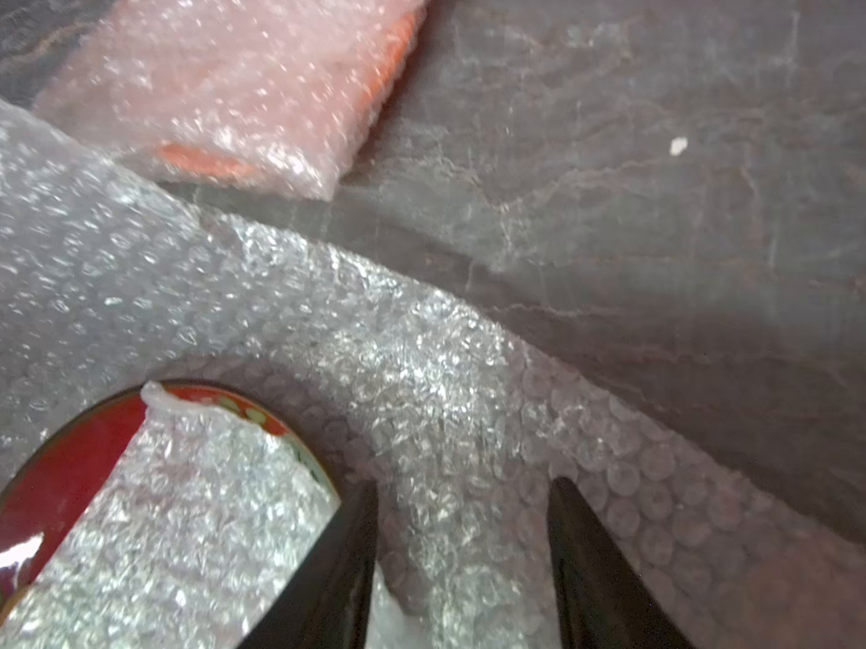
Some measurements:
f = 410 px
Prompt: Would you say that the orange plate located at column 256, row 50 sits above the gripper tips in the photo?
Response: yes

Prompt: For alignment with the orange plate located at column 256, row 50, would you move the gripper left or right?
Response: left

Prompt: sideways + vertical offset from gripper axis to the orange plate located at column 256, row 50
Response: left by 7.9 cm; up by 8.8 cm

